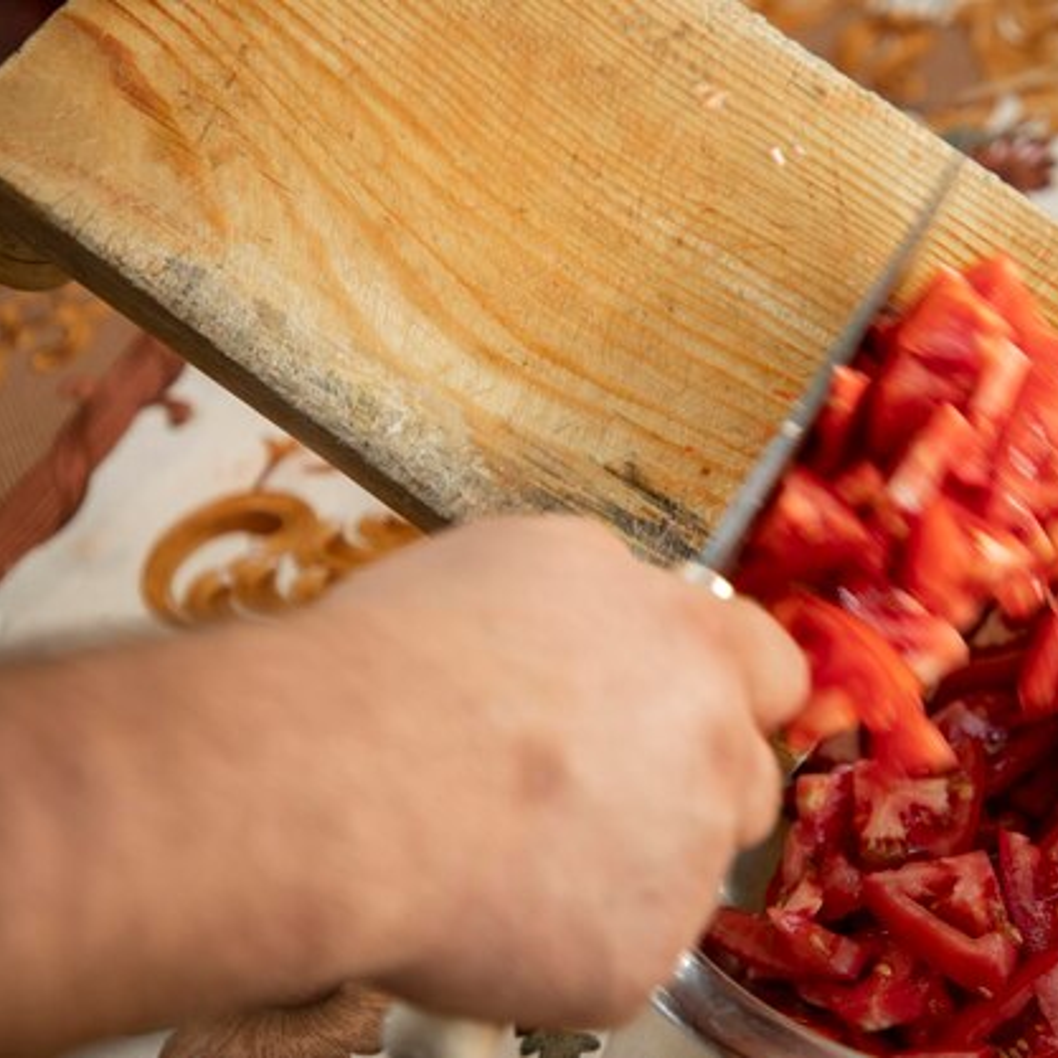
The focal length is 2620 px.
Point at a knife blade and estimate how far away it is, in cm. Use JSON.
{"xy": [815, 389], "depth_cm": 59.5}
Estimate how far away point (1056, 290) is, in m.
0.631
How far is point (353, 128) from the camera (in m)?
0.636
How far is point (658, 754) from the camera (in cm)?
46.9
